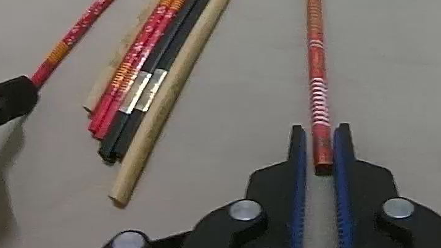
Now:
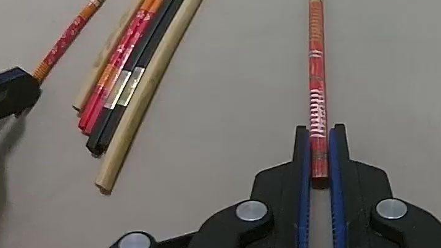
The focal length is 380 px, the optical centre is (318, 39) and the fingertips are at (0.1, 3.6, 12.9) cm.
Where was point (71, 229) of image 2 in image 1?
[76, 239]
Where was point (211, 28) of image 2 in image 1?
[236, 33]
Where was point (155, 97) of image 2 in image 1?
[176, 104]
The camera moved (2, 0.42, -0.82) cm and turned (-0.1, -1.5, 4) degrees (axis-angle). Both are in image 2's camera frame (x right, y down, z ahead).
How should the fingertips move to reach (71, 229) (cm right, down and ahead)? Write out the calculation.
In image 1: (76, 239)
Lens distortion: too large to triangulate
Estimated depth ≈ 11.5 cm
Right of the camera ≈ -10.0 cm
Down from the camera ≈ 7.7 cm
Offset = (right, down, depth) − fingertips = (-10.0, 7.7, 11.5) − (0.1, 3.6, 12.9) = (-10.1, 4.1, -1.4) cm
Between the fingers? no
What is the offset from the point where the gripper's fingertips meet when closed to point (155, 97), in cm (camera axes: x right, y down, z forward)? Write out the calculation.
In image 1: (176, 104)
Lens distortion: too large to triangulate
Estimated depth ≈ 15.2 cm
Right of the camera ≈ -7.0 cm
Down from the camera ≈ 2.5 cm
Offset = (right, down, depth) − fingertips = (-7.0, 2.5, 15.2) − (0.1, 3.6, 12.9) = (-7.1, -1.1, 2.3) cm
Between the fingers? no
